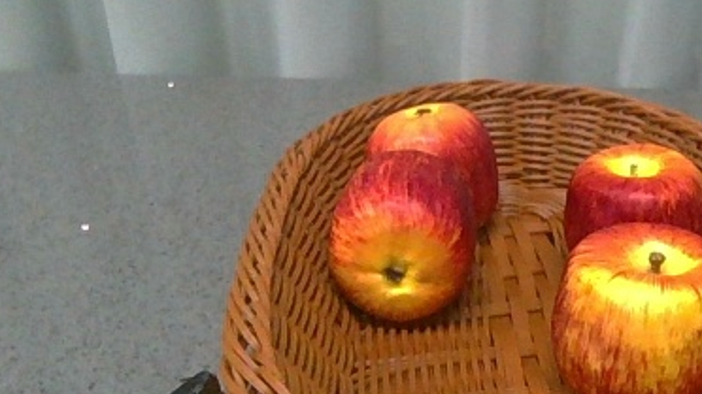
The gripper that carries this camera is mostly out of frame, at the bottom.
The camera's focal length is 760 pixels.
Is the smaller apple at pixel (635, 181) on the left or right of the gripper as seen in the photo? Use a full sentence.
In this image, the smaller apple at pixel (635, 181) sits on the gripper's right.
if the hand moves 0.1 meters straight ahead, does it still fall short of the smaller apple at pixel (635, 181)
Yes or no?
yes
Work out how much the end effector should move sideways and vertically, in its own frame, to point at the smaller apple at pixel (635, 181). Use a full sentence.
The in-plane displacement from the gripper axis to the smaller apple at pixel (635, 181) amounts to 0.069 meters right and 0.081 meters down.
